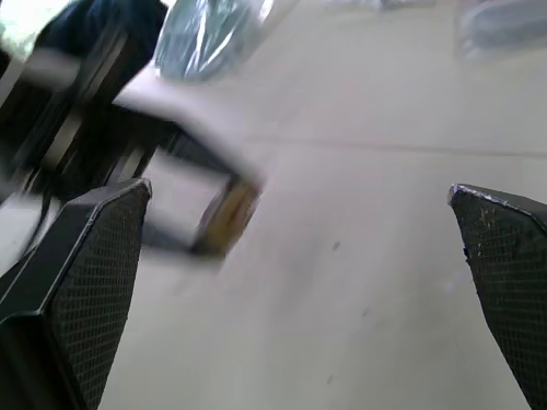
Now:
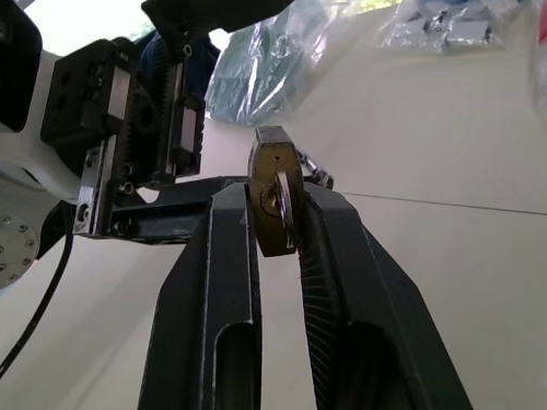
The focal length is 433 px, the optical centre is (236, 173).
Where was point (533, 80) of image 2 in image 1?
[457, 32]
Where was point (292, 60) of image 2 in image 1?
[239, 15]
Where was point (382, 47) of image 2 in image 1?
[326, 2]
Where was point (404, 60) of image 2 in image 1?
[345, 15]
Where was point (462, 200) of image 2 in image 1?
[390, 140]
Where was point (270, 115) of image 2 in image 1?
[218, 70]
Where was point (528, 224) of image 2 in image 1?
[444, 158]
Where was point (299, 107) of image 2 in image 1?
[247, 62]
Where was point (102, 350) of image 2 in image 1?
hidden
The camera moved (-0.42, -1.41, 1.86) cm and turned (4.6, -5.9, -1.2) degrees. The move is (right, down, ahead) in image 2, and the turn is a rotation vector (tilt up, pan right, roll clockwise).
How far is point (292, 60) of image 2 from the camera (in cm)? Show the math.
In image 1: (239, 15)
Lens distortion: small
With the camera's turn undone = (239, 15) rotated by (-4.6, 5.9, 1.2) degrees = (286, 53)
Shift in y = 53 - 60 = -7 px, too small to triangulate
Depth ~ 56.2 cm
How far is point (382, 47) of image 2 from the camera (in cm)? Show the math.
In image 1: (326, 2)
Lens distortion: small
With the camera's turn undone = (326, 2) rotated by (-4.6, 5.9, 1.2) degrees = (374, 39)
Shift in x = 374 - 382 = -8 px, too small to triangulate
Depth ~ 49.7 cm
